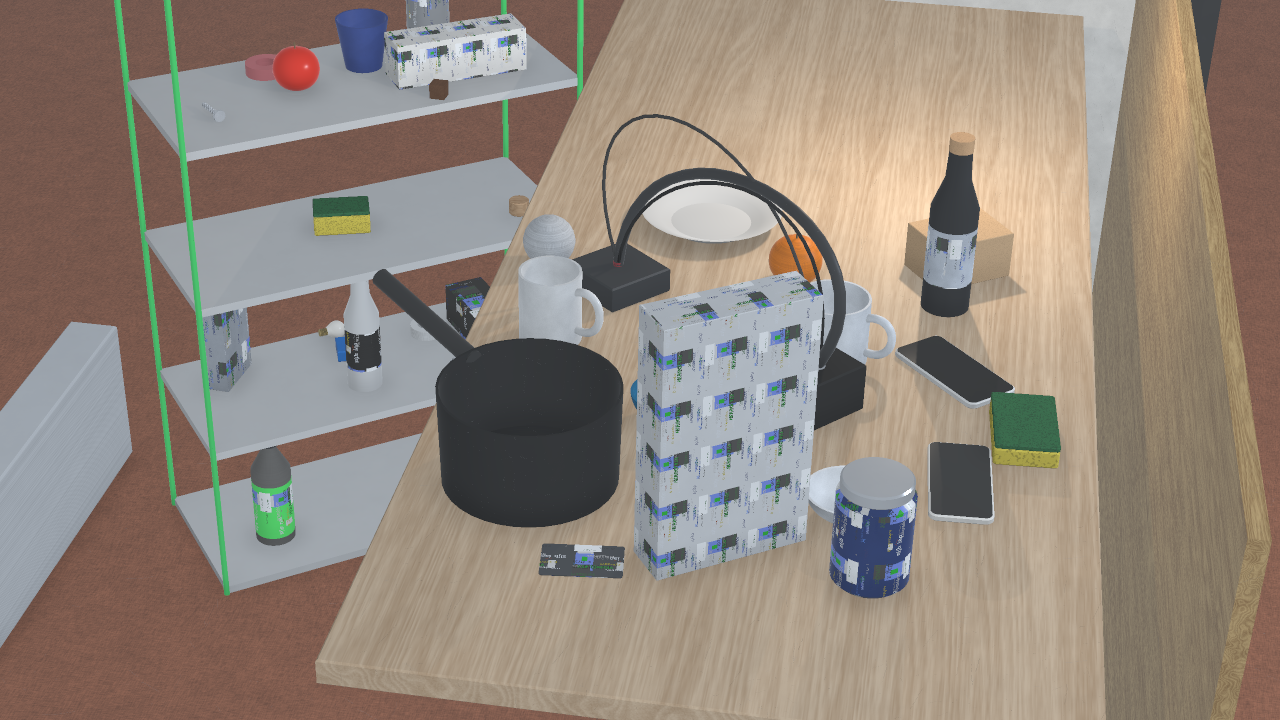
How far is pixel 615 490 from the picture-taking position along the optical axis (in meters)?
2.298

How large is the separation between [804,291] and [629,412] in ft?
1.357

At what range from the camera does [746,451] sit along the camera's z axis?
2.129 metres

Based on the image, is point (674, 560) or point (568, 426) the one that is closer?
point (674, 560)

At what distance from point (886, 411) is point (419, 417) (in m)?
1.827

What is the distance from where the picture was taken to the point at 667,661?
205.3 centimetres

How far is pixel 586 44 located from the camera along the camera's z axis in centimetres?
572.4

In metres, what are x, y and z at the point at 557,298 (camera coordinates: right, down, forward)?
(-0.097, -0.072, 2.505)

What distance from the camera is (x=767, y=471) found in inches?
84.84

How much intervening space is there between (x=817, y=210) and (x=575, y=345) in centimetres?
65.1

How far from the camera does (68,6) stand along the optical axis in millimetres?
5881

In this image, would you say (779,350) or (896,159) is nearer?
(779,350)

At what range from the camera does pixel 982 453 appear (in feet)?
7.742

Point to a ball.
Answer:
(549, 237)

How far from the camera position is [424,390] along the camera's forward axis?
367.4cm

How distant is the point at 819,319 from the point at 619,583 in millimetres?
339

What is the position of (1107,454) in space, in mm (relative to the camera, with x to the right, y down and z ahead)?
(691, 140, 3145)

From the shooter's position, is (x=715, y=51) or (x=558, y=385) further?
(x=715, y=51)

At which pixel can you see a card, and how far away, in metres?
(582, 560), 2.188 metres
